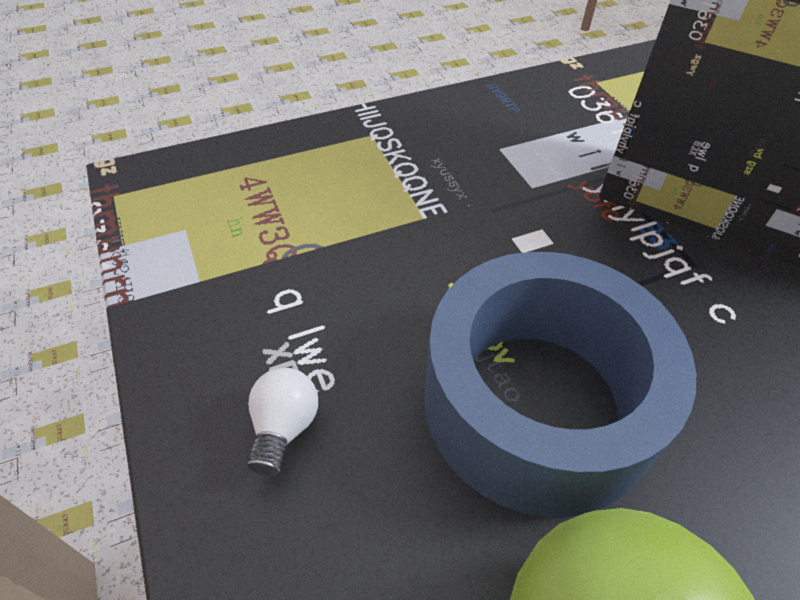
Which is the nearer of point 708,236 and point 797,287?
point 797,287

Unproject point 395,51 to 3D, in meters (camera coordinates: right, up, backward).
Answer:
(-0.013, 0.741, -1.756)

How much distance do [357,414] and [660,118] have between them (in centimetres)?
22.8

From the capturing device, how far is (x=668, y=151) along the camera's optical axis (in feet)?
1.091

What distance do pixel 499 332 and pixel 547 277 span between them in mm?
42

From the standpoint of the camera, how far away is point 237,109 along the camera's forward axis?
1.555 metres

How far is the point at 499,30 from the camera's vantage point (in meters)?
1.849

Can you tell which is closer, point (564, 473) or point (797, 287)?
point (564, 473)

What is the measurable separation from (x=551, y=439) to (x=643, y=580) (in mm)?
60

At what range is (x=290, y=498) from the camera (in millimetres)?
252

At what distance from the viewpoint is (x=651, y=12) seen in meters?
1.944

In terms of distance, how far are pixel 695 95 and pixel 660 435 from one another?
0.186 m

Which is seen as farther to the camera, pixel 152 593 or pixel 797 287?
pixel 797 287

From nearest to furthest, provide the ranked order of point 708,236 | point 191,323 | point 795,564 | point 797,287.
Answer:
point 795,564, point 191,323, point 797,287, point 708,236

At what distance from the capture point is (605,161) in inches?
15.82

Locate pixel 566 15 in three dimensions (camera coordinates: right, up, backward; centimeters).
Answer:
(54.2, 92.7, -192.0)

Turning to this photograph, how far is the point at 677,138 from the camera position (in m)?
0.325

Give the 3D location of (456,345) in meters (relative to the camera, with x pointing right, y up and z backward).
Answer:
(0.024, -0.019, -0.246)

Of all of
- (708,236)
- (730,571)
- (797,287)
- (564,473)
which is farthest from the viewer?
(708,236)

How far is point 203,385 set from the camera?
0.286m

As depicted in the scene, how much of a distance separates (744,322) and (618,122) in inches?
7.23

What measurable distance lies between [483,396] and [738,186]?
208mm

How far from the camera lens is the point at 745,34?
27.5 centimetres
